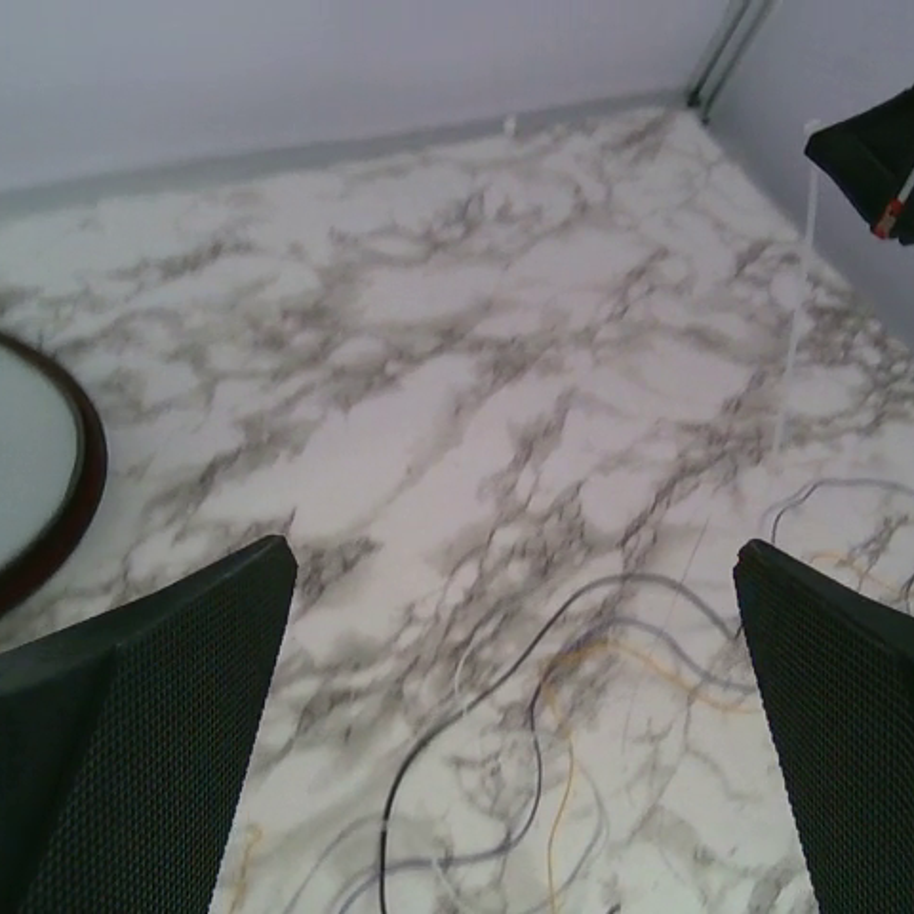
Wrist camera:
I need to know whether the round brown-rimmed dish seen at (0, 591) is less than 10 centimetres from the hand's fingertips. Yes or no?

no

